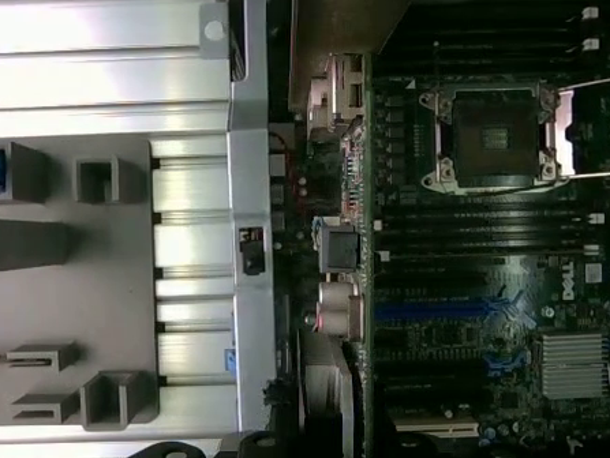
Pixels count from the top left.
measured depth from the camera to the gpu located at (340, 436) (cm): 11
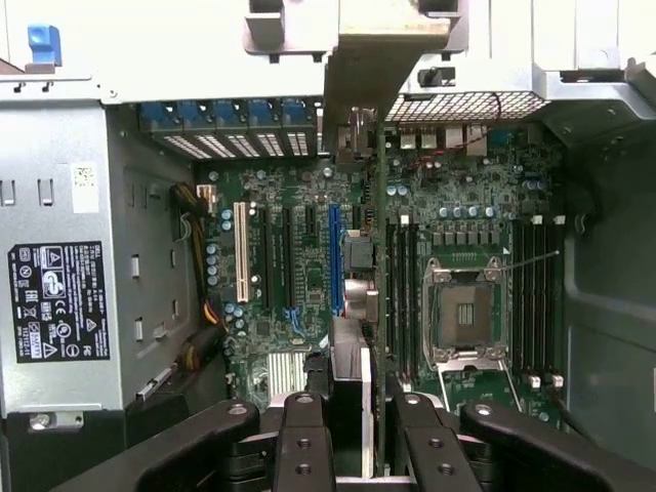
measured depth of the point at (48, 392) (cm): 22
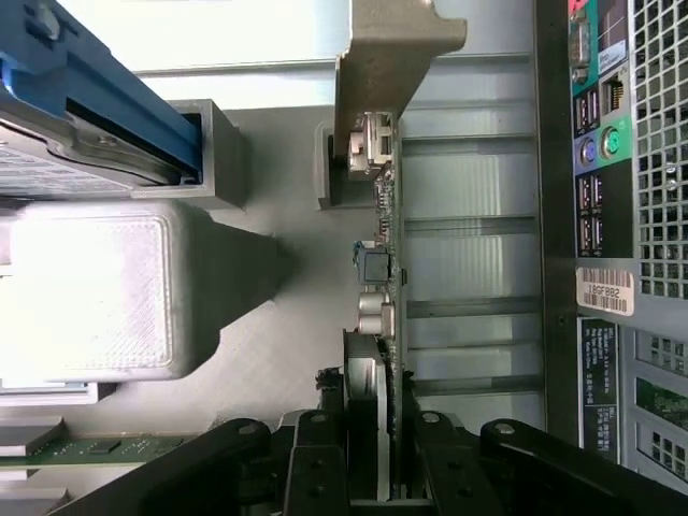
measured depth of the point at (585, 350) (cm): 19
